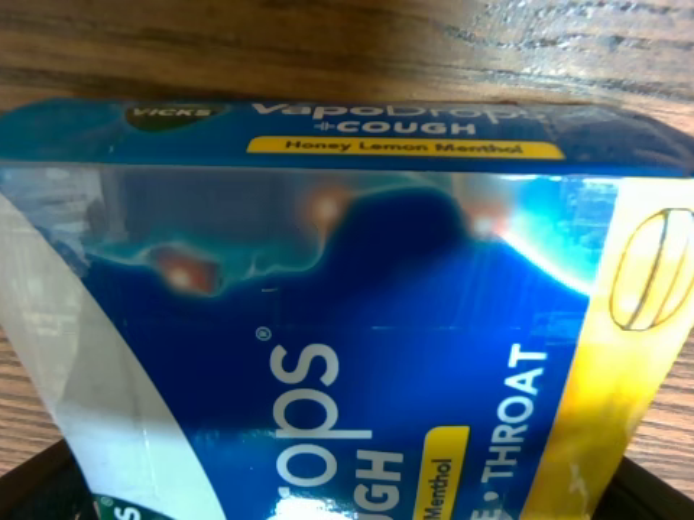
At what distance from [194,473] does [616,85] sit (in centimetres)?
7.7

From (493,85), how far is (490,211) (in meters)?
0.028

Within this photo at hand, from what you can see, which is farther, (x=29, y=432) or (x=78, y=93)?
(x=29, y=432)

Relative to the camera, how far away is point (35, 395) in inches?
4.00

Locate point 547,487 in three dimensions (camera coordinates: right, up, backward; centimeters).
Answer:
(2.7, -3.0, -6.3)

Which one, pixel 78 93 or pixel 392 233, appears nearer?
pixel 392 233

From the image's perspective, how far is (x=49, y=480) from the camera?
6.2 cm

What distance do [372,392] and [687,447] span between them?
86 mm

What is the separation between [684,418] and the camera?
9.5 centimetres

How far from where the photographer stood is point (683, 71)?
0.204 ft

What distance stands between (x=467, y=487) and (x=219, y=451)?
3.3 centimetres

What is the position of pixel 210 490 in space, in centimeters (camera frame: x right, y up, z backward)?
(-1.9, -3.2, -6.4)

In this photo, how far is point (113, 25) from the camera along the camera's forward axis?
62 mm

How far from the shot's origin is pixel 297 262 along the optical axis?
0.047 meters

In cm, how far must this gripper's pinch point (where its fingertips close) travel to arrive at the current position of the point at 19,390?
7.0

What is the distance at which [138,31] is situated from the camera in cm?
6.2

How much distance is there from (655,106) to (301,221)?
5.3 cm

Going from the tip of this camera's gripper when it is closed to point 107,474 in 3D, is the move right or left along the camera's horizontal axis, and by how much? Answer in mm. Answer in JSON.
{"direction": "left", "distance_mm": 30}

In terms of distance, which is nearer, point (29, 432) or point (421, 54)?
point (421, 54)

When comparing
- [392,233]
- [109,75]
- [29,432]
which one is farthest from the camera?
[29,432]

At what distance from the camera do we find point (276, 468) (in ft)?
0.201

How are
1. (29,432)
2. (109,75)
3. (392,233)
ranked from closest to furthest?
(392,233)
(109,75)
(29,432)

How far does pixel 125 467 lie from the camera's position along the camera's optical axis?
0.063 m

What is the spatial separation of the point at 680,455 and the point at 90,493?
0.114 m

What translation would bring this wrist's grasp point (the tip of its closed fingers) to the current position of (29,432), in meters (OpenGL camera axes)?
(-0.072, -0.007, -0.013)

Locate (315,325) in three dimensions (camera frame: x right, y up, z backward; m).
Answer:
(-0.003, -0.007, -0.050)
